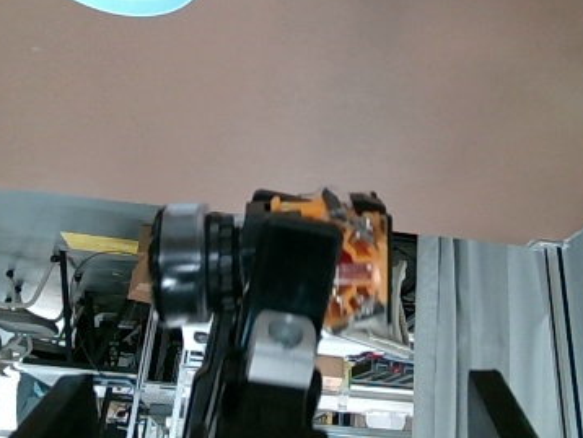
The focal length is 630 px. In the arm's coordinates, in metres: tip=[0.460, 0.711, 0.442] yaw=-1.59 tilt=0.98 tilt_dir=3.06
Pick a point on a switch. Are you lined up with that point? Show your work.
Switch: at (359, 264)
Going straight down, the gripper lands: above the picture
Offset right in the picture ≈ 0.023 m
Offset up in the picture ≈ -0.168 m
Picture right, in the arm's axes = (cos(yaw), sin(yaw)) = (cos(-1.59), sin(-1.59)) = (-0.019, -1.000)
Picture up, in the arm's axes = (-sin(yaw), cos(yaw)) = (1.000, -0.019)
Move = offset right × picture right + offset up × picture up = 0.023 × (-0.019, -1.000) + (-0.168) × (1.000, -0.019) = (-0.168, -0.020) m
Target = tip + move = (0.460, 0.711) + (-0.168, -0.020) = (0.292, 0.691) m
Distance to move = √((-0.168)² + (-0.020)²) = 0.169 m
Lined up (within 0.02 m)? 0.169 ≥ 0.02, so no
